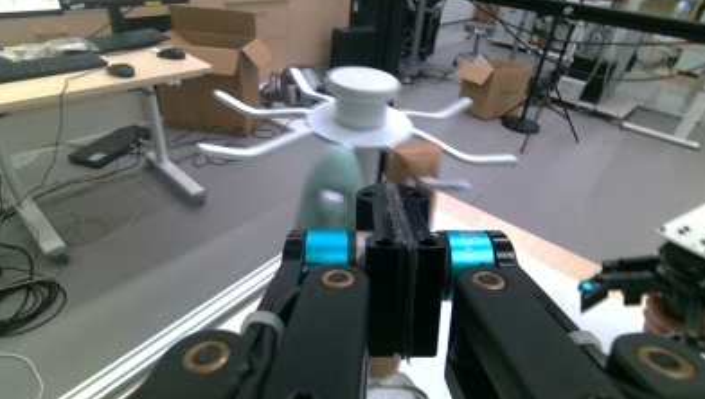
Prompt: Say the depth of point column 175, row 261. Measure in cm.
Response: 148.4 cm

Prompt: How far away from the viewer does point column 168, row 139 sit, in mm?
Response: 2279 mm

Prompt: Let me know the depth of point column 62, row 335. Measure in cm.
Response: 119.5 cm

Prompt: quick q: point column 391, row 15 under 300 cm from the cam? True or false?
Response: true

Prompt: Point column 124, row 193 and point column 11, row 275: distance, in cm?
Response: 55.8 cm

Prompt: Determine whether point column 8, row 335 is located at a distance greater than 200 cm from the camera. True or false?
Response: false

